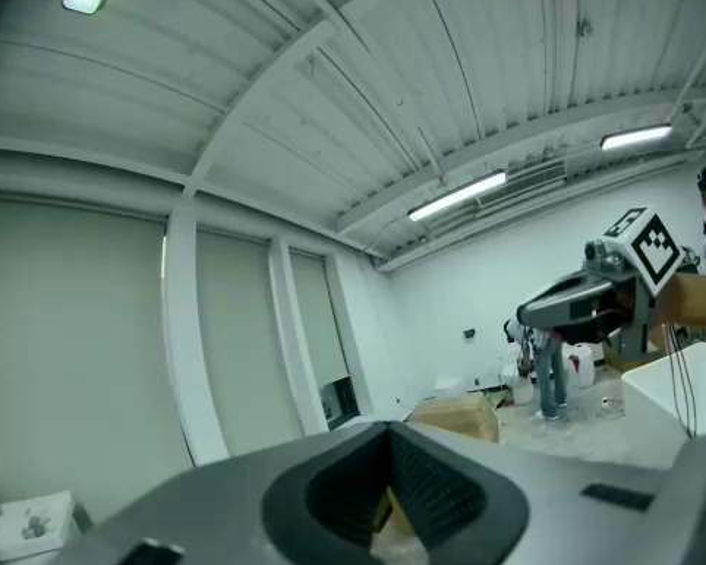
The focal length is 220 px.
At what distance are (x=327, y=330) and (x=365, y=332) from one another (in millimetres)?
507

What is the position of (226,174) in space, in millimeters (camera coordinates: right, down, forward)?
(-1039, -887, 1673)

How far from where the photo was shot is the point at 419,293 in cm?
350.9

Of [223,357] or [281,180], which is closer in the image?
[223,357]

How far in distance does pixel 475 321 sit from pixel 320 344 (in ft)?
7.422

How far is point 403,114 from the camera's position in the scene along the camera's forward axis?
1566 mm

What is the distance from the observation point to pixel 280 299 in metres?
2.094

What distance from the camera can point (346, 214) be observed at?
2646 millimetres

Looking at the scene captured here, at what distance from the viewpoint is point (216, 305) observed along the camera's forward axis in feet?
5.341

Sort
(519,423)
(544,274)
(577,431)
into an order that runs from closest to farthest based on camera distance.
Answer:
(577,431) → (519,423) → (544,274)

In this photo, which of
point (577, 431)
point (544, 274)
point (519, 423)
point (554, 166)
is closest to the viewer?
point (577, 431)

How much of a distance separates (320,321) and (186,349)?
56.07 inches

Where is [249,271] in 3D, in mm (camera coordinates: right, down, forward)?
(-947, -114, 2001)

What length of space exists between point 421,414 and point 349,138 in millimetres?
2204

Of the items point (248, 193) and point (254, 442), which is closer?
point (254, 442)

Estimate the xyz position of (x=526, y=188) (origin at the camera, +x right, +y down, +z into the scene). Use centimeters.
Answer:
(212.0, -128.7, 222.0)

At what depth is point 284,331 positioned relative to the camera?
79.07 inches

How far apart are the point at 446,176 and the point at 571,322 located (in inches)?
86.07

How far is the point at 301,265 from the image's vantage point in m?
2.568

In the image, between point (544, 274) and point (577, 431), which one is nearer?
point (577, 431)

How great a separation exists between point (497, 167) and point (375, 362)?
111.52 inches

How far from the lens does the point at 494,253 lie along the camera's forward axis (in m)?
2.891

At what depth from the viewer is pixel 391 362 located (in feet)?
9.646
